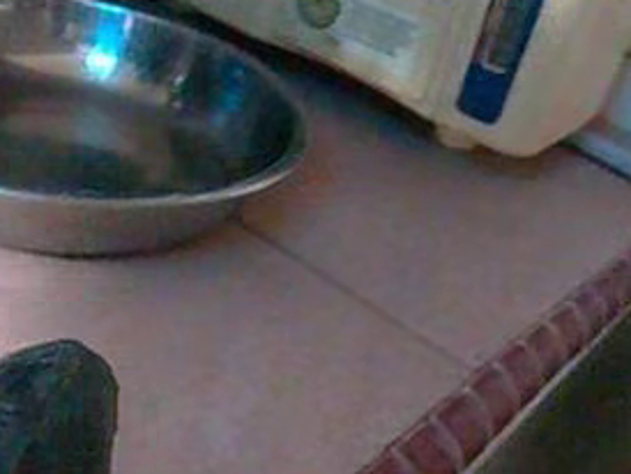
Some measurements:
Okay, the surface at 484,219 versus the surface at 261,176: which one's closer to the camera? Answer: surface at 261,176
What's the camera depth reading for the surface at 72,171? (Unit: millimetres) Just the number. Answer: 301
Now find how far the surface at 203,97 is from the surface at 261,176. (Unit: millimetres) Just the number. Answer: 80
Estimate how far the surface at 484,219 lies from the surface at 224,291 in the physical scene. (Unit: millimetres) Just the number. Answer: 123
